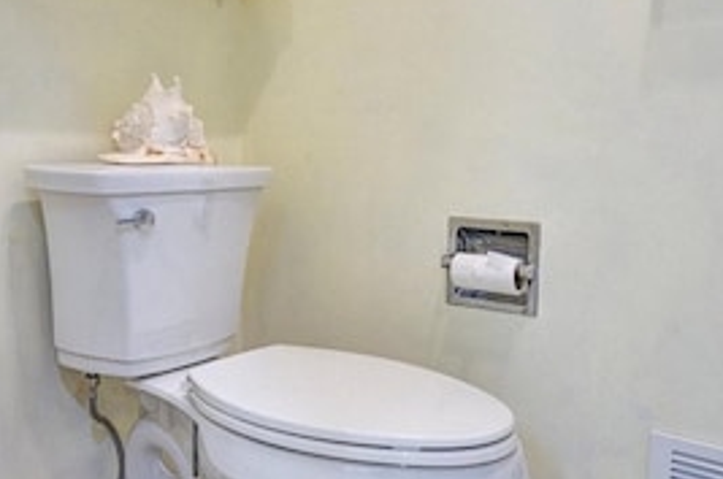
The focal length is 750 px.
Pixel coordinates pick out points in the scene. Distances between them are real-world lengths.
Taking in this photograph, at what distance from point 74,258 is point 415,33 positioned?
29.0 inches

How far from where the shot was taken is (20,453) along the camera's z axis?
3.94 feet

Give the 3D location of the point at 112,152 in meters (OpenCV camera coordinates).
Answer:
(-0.45, -0.16, 1.30)

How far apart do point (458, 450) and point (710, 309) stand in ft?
1.66

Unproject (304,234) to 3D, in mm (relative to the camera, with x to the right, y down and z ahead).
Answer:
(-127, -13, 1562)

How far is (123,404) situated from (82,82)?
2.02 ft

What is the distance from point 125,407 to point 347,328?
0.46 meters

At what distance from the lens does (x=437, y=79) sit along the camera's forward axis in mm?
1400

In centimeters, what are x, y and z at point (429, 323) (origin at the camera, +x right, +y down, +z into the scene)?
(11, 15, 145)

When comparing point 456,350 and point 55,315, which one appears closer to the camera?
point 55,315

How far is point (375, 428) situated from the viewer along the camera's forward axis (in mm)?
955

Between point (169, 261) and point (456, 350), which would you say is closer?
point (169, 261)

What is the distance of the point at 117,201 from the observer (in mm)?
1090

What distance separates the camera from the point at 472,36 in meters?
1.36

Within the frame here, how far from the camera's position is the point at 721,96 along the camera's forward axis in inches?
47.5

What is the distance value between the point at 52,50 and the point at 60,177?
0.27 meters

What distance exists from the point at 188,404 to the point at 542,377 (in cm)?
60

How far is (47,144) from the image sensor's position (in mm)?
1208

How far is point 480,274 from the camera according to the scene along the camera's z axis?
4.30ft

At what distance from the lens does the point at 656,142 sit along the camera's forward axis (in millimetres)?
1251
